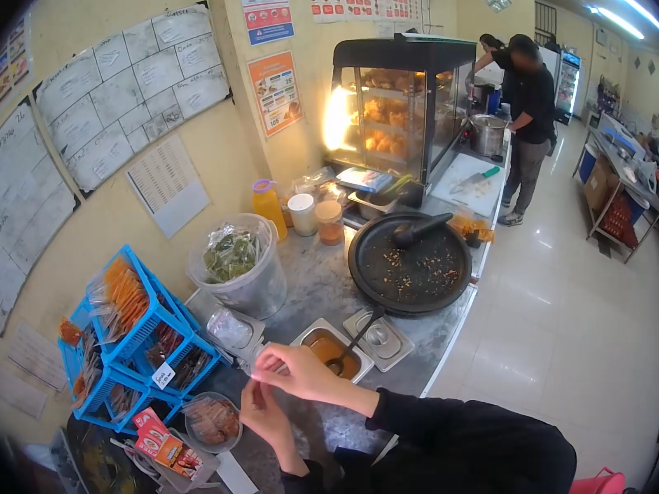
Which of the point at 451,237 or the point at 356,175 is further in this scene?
the point at 356,175

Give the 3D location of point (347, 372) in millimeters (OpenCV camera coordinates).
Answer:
(42, 302, 559)

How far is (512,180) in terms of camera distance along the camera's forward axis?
173.7cm

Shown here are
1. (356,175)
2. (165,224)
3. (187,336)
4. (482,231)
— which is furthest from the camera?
(356,175)

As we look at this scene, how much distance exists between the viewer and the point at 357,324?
662 mm

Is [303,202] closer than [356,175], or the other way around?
[303,202]

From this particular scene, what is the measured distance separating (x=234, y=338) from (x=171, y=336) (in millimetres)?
168

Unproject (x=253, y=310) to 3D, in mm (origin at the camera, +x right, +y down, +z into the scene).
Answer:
(-218, 181, 691)

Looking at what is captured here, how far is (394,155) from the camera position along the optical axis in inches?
35.05

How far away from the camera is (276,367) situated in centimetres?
37.6

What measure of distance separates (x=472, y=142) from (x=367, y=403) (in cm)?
149.4

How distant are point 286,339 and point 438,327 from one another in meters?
0.428

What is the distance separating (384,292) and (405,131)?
1.831 ft

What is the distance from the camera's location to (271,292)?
26.67 inches

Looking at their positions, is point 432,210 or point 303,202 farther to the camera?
point 432,210

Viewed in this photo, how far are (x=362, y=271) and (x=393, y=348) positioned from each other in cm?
24.0

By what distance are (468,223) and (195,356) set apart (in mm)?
949

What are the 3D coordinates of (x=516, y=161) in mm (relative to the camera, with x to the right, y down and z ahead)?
(1471, -674, 1521)

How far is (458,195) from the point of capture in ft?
3.172

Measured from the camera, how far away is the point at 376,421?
1.020 feet

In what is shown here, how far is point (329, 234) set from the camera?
85.7 cm

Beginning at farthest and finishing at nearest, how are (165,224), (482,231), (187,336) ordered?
(482,231)
(165,224)
(187,336)

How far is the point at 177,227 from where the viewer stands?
0.762m
